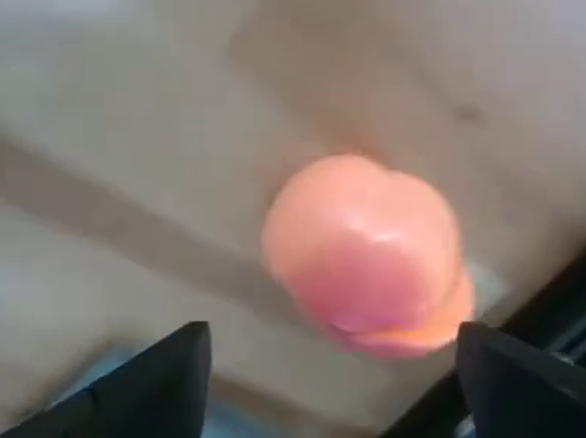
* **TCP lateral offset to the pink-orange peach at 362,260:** 0.6 cm right
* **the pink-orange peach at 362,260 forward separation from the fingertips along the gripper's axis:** 2.8 cm
